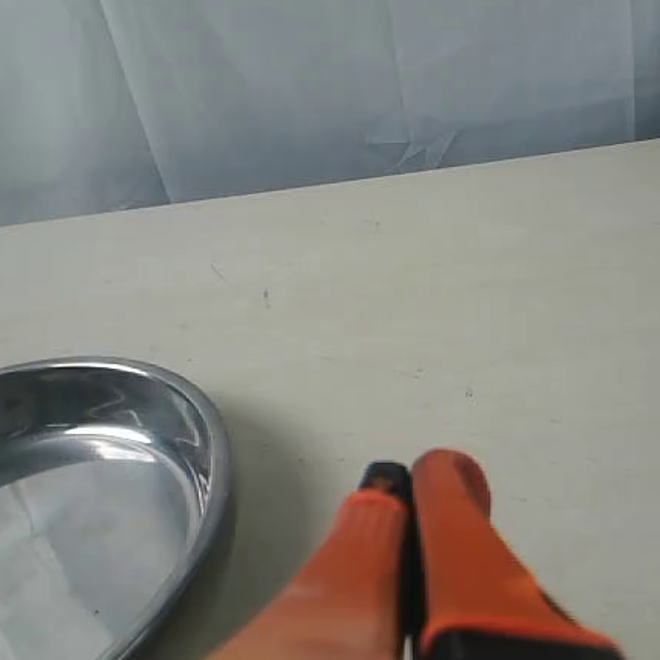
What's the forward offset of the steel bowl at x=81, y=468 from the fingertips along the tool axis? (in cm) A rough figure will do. 24 centimeters
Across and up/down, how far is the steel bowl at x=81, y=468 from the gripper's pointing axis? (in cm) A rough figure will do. left 17 centimeters, down 14 centimeters
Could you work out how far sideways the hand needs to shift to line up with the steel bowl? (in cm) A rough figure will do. left 17 centimeters
